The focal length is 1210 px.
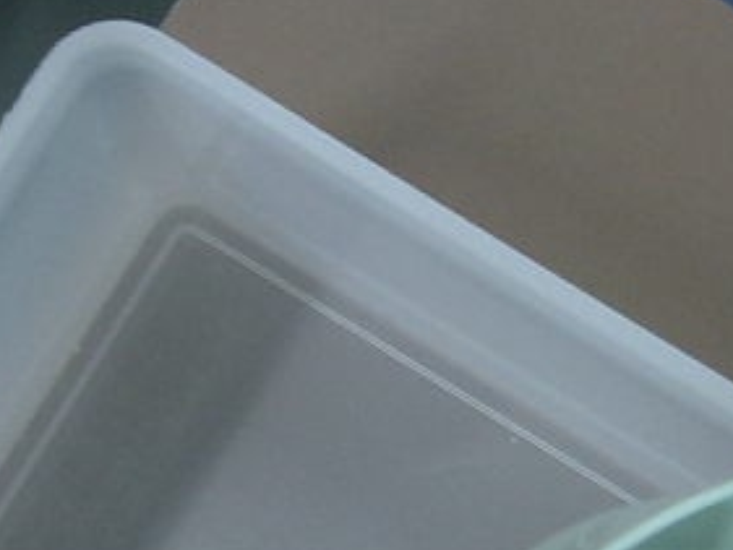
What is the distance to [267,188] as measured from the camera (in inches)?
10.16

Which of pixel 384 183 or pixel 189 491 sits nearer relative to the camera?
pixel 384 183

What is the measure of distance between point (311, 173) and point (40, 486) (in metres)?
0.123

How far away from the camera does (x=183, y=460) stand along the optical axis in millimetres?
295

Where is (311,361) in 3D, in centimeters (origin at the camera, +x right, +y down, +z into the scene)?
(-1.4, 2.1, 30.0)

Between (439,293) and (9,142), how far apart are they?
0.100 m

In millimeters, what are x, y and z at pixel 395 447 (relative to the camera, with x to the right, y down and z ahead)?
(7, 42, 298)

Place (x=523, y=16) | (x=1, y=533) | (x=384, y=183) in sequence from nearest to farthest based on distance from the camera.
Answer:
(x=384, y=183), (x=1, y=533), (x=523, y=16)

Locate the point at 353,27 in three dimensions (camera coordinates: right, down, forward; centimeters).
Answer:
(-0.3, -6.3, 31.1)

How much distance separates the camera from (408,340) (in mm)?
300

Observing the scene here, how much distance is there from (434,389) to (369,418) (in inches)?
0.69

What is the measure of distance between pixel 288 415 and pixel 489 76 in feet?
0.328

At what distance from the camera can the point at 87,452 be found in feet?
0.966

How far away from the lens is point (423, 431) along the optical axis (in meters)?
0.299

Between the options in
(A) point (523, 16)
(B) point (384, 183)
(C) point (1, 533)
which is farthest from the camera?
(A) point (523, 16)

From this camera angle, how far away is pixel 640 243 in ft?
1.014

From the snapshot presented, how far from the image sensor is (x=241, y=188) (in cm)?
27.3

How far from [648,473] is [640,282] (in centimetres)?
4.7

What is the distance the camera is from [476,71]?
311 mm

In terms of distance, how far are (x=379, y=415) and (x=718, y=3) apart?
0.137m

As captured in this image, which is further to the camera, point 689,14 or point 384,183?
point 689,14

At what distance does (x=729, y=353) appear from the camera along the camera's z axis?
307 millimetres

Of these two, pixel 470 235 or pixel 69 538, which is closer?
pixel 470 235
